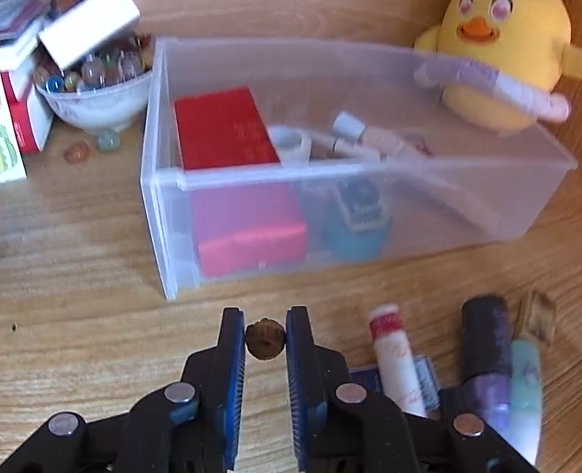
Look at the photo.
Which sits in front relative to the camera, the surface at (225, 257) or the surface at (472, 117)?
The surface at (225, 257)
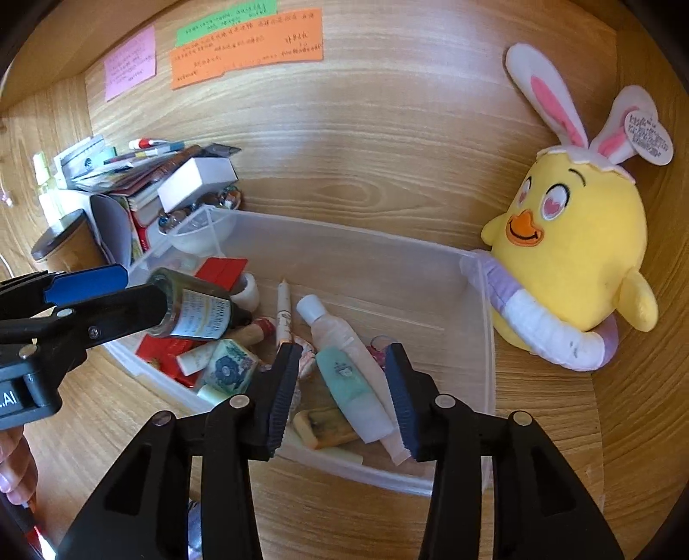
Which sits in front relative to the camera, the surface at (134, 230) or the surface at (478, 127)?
The surface at (478, 127)
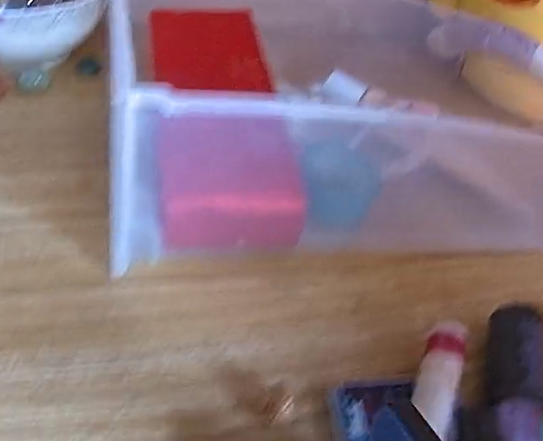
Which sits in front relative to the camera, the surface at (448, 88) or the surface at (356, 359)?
The surface at (356, 359)
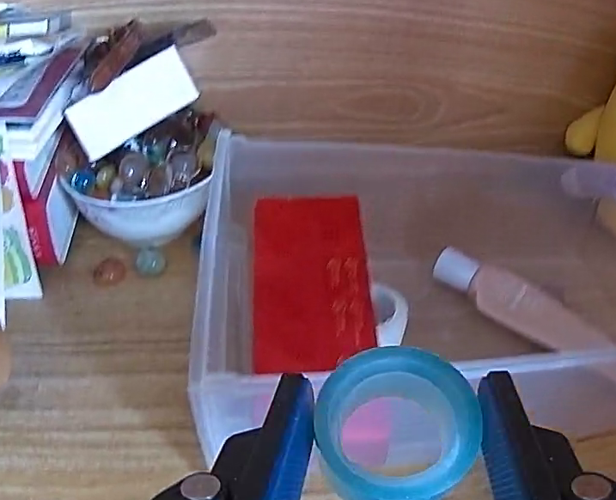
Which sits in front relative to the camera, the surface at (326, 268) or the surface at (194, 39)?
The surface at (326, 268)
